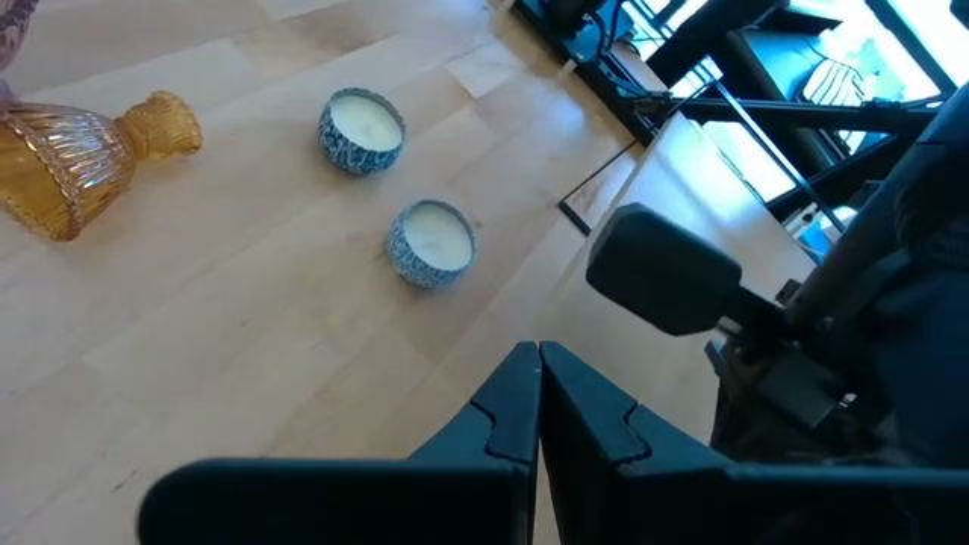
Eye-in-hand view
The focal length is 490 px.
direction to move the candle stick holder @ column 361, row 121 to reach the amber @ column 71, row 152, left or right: left
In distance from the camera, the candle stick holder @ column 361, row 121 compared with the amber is farther.
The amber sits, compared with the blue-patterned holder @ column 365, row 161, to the left in the photo.
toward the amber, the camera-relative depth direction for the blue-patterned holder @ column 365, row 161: closer
